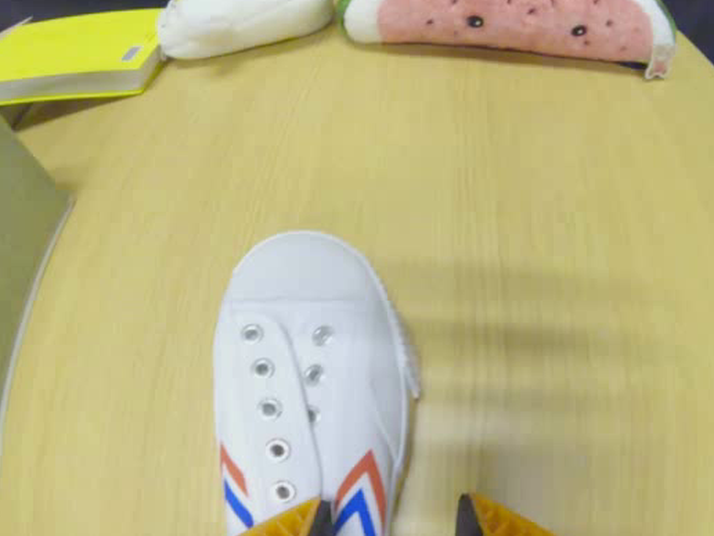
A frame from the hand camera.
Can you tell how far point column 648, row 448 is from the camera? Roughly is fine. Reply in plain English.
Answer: It's about 0.16 meters away.
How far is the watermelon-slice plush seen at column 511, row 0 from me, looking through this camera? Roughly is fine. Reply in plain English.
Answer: The depth is 0.28 meters.
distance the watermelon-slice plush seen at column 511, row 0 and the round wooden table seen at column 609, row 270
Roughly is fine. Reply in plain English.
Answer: 0.26 meters
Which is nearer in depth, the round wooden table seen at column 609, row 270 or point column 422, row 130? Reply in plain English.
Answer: It's the round wooden table seen at column 609, row 270.
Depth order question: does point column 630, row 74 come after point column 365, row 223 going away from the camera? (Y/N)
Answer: Y
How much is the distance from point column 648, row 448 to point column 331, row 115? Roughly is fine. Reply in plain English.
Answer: Roughly 0.32 meters.
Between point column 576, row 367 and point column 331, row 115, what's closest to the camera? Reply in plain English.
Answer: It looks like point column 576, row 367 is nearer.
